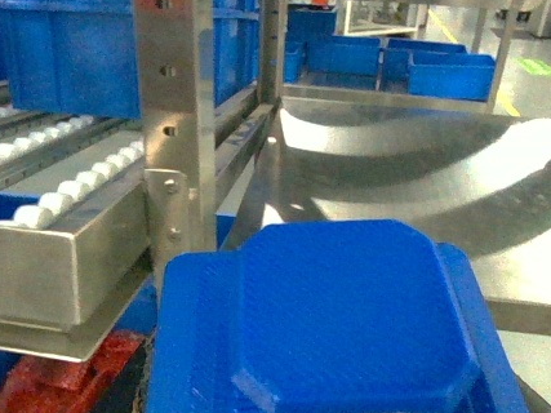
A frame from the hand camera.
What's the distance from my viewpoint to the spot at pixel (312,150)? Around 86.2 centimetres.
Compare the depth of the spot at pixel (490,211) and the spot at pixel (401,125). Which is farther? The spot at pixel (401,125).
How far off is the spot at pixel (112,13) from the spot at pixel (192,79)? Around 44.7 centimetres.
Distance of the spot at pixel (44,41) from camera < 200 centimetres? Yes.
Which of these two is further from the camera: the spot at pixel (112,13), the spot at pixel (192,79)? The spot at pixel (112,13).
